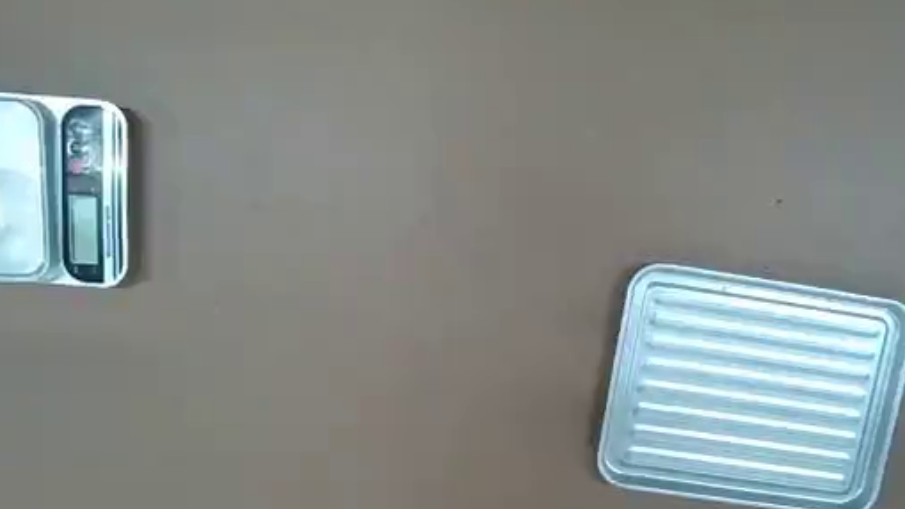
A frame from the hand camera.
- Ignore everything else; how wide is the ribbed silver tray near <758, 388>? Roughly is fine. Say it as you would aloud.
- twenty-six centimetres
